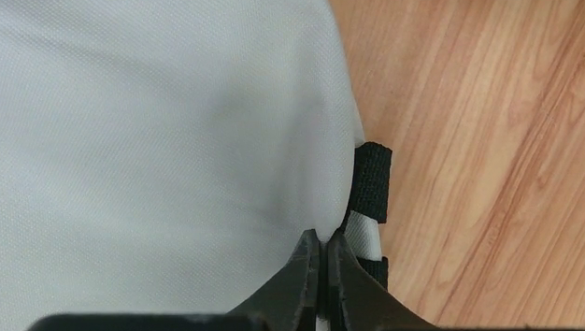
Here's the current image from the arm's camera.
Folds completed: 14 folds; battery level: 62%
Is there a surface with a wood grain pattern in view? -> Yes, a surface with a wood grain pattern is in view.
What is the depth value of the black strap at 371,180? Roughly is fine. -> 158 mm
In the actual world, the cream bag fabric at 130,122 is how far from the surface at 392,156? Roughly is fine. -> 103 mm
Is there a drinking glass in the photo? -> No, there is no drinking glass in the photo.
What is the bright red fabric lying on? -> The fabric is white or pale grey rather than bright red, and it is lying on a wood-grain surface.
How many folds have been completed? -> 14 folds have been completed.
